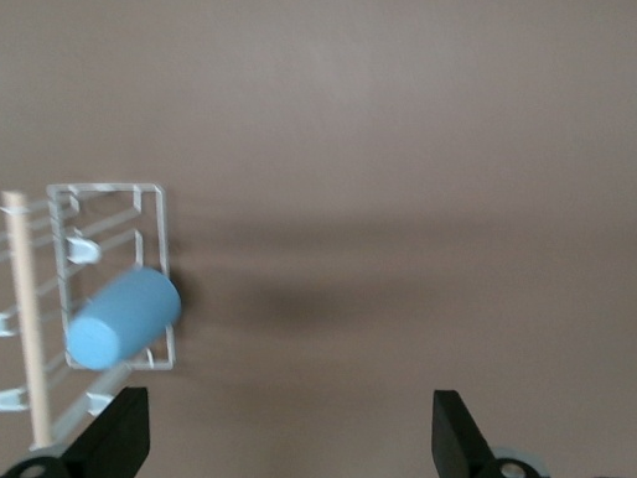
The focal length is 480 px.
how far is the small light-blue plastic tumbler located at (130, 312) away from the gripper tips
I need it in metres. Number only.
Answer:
0.346
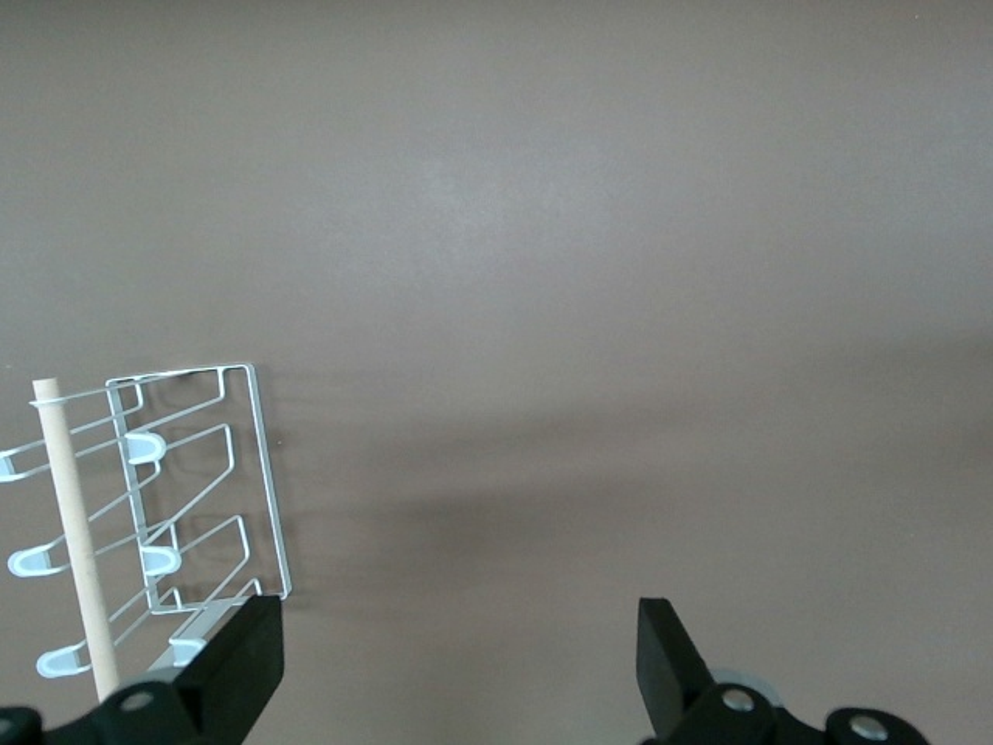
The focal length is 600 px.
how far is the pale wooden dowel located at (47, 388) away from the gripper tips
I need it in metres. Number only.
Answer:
0.342
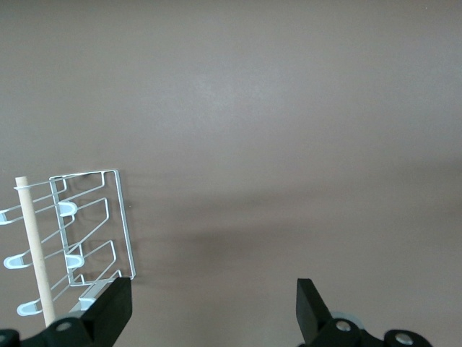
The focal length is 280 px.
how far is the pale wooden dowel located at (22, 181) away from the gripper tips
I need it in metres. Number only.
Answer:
0.342
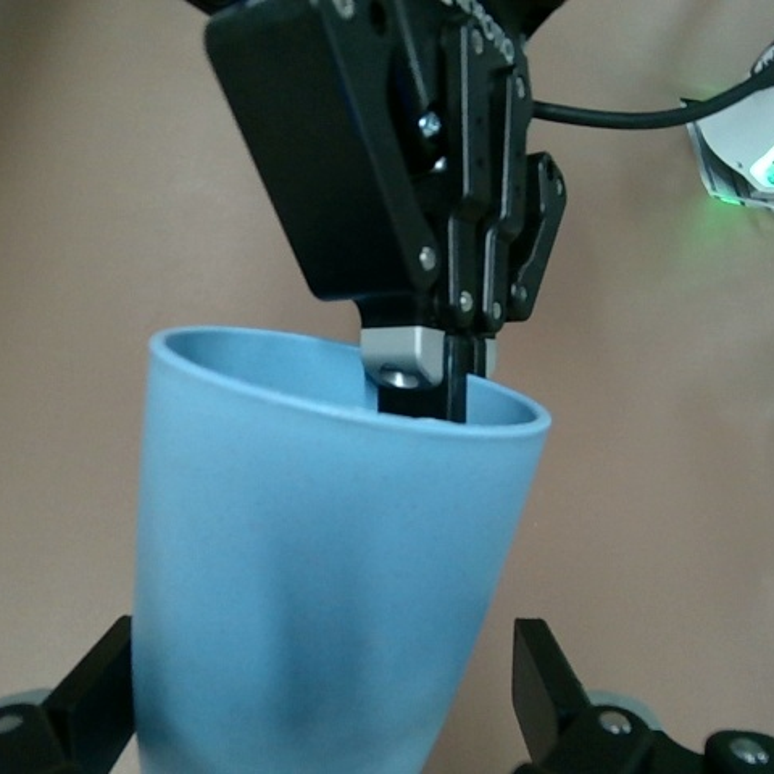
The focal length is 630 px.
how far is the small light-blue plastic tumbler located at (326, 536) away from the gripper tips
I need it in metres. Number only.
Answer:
0.065
